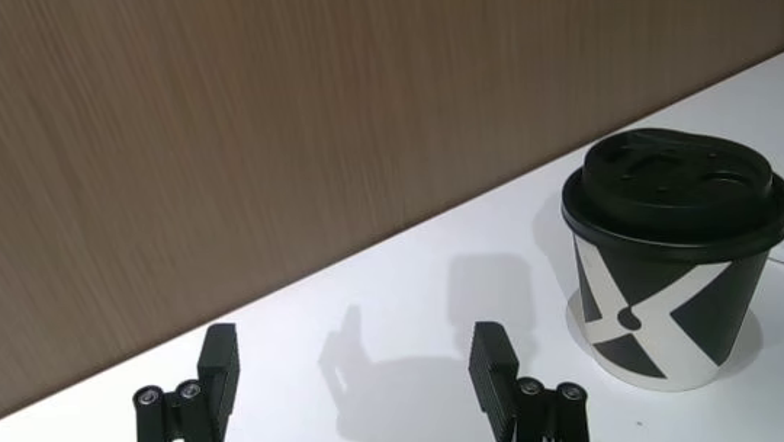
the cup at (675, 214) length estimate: 11.9 centimeters
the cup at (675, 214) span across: 8.5 centimeters
